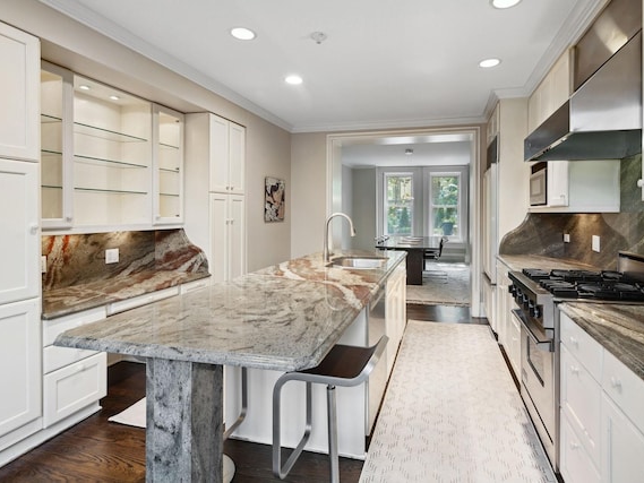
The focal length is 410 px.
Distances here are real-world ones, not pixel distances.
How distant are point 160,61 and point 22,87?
3.80 ft

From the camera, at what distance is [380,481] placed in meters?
2.00

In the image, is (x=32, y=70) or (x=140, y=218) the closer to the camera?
(x=32, y=70)

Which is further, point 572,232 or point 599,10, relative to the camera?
point 572,232

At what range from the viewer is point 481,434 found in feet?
7.90

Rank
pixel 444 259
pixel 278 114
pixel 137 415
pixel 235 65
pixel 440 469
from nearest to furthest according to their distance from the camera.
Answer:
pixel 440 469
pixel 137 415
pixel 235 65
pixel 278 114
pixel 444 259

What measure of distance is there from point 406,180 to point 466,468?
993 centimetres

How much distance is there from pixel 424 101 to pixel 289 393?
134 inches

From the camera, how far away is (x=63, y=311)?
243cm

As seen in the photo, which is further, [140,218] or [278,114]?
[278,114]

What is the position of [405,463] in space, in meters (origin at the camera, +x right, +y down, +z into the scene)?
(0.44, 1.15, 2.14)

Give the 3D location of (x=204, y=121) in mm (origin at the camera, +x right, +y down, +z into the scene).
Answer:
(-1103, -1127, 3925)

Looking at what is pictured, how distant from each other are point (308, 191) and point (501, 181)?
104 inches

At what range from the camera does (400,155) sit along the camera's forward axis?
921cm

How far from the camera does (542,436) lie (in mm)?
2208

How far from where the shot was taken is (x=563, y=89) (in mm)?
2855

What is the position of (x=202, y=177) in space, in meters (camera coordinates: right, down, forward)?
(-1.13, -0.61, 3.93)

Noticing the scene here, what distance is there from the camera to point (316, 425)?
88.0 inches

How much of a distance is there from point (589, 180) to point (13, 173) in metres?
3.44

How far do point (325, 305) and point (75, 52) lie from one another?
7.14 ft

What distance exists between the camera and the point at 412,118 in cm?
513

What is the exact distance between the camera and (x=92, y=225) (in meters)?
2.92

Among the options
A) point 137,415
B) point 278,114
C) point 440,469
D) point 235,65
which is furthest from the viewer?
point 278,114
